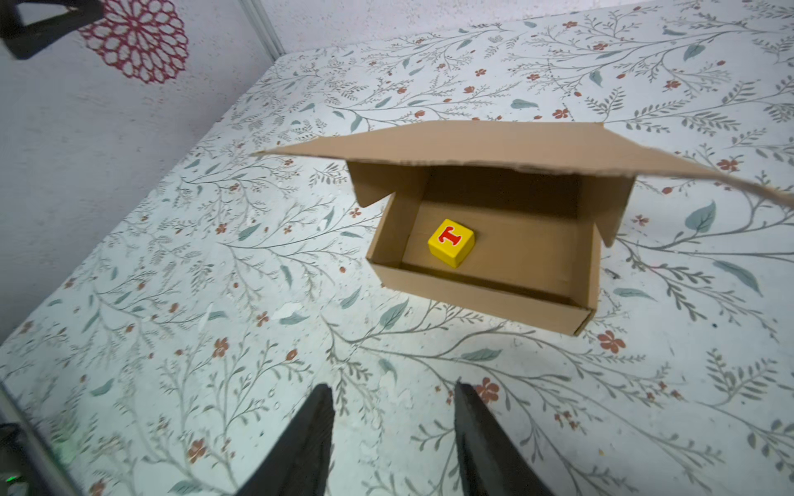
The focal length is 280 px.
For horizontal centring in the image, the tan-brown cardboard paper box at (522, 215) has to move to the left.
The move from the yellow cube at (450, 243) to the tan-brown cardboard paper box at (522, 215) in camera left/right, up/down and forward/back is 7 cm to the right, 2 cm up and 2 cm forward.
